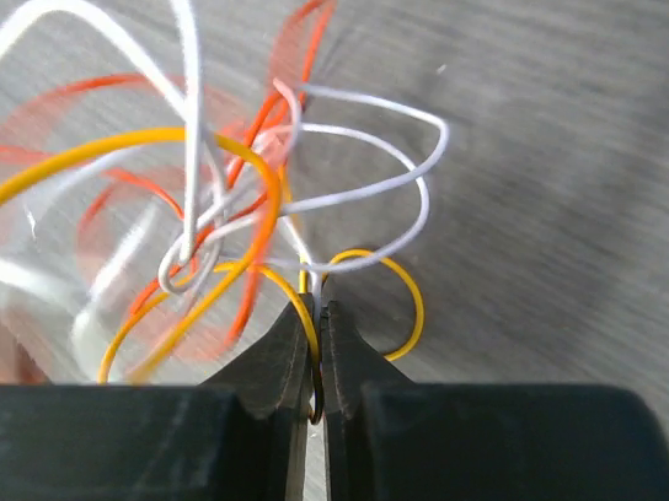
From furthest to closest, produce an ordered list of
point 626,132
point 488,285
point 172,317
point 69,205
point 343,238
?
1. point 69,205
2. point 172,317
3. point 343,238
4. point 488,285
5. point 626,132

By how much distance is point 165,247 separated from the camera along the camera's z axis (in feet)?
0.638

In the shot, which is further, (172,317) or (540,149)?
(172,317)

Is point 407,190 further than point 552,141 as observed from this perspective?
Yes

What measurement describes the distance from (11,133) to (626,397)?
295 mm

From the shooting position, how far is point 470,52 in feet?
0.365

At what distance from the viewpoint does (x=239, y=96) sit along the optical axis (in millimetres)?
154

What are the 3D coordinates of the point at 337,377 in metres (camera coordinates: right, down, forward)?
(0.001, 0.023, 0.087)

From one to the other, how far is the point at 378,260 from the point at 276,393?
0.065 m

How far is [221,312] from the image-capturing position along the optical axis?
0.602 feet

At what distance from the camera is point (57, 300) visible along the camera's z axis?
26.3cm

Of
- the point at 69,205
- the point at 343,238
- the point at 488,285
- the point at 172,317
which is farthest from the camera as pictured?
the point at 69,205

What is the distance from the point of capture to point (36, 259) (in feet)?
0.874

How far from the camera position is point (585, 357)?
0.112 metres

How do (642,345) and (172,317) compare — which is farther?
(172,317)

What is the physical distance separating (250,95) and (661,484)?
0.144m

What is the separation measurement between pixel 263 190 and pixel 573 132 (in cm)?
9.2

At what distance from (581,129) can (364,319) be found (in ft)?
0.250

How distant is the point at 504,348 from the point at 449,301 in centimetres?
1.8

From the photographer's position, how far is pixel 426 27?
0.380ft

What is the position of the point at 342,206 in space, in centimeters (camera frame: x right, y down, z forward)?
(0.2, -1.3, 14.1)

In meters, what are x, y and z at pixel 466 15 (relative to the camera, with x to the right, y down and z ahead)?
(0.030, -0.054, 0.110)

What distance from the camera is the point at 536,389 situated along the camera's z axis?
3.5 centimetres
